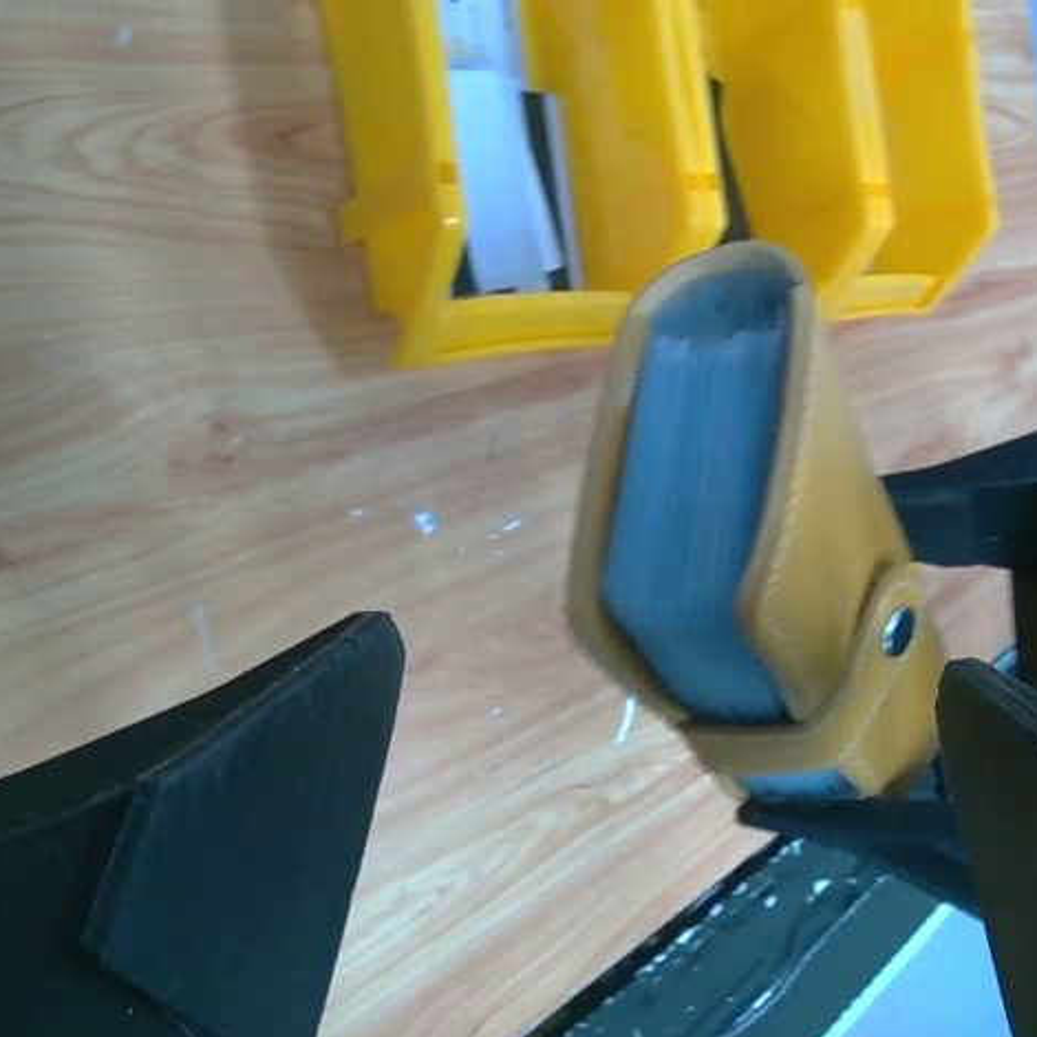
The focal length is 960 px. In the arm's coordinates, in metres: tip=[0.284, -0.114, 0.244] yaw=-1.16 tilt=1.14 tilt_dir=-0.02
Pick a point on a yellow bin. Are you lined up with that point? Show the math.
Yellow bin: at (614, 60)
Going straight down, the gripper lands at: (656, 657)
Gap right in the picture ≈ 0.124 m (measured parallel to the ground, though from here the point appears left of the landing spot)
Gap up in the picture ≈ 0.233 m
Picture right, in the arm's axes = (cos(yaw), sin(yaw)) = (cos(-1.16), sin(-1.16)) = (0.399, -0.917)
Picture up, in the arm's axes = (-sin(yaw), cos(yaw)) = (0.917, 0.399)
Move = gap right · picture right + gap up · picture up = 0.124 · (0.399, -0.917) + 0.233 · (0.917, 0.399) = (0.263, -0.021) m
New position = tip + move = (0.284, -0.114) + (0.263, -0.021) = (0.547, -0.135) m
Length of the move = √(0.263² + (-0.021)²) = 0.264 m
Lined up (within 0.02 m)? 0.264 ≥ 0.02, so no
